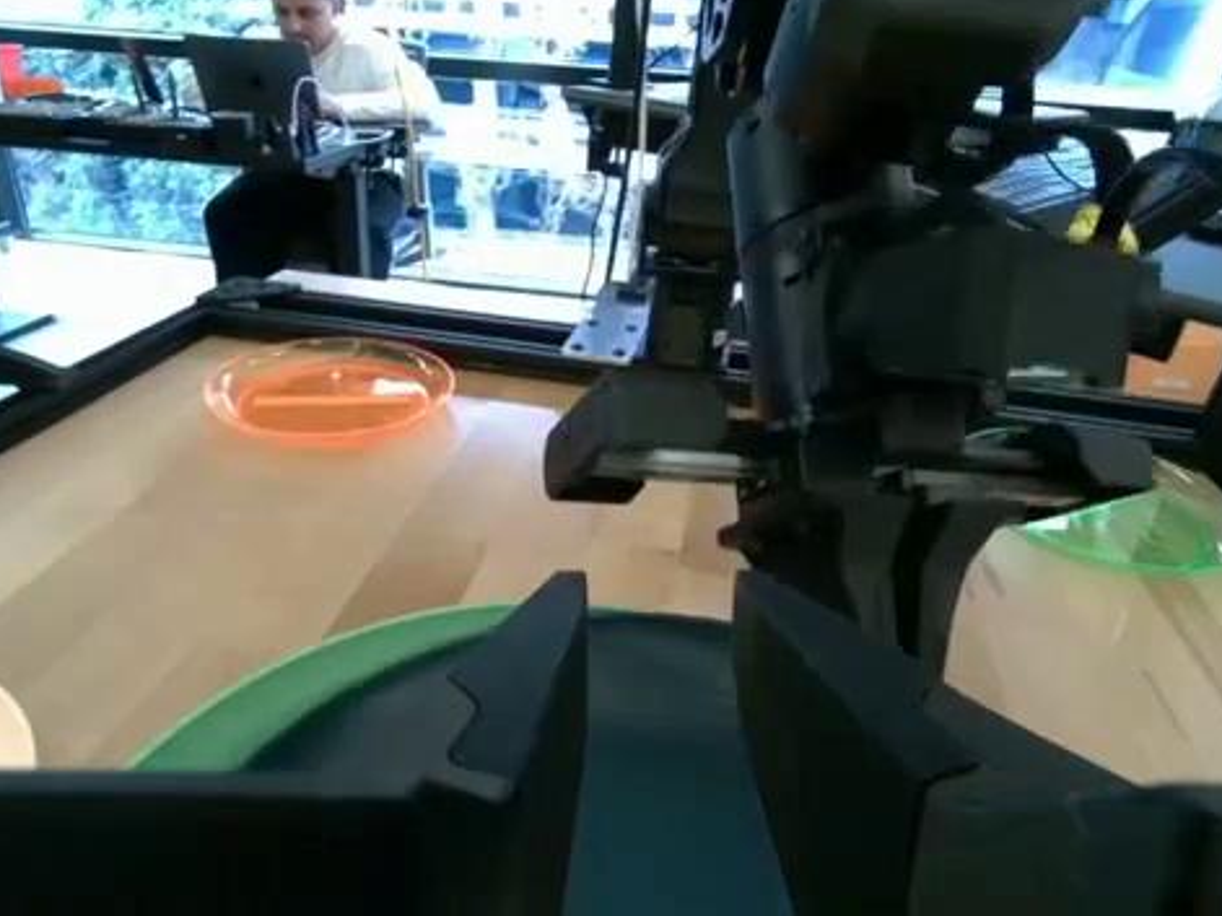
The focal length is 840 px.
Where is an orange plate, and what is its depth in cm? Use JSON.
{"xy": [315, 393], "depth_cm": 55.4}
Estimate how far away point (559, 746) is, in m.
0.07
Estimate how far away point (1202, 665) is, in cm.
37.7
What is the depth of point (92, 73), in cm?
223.9
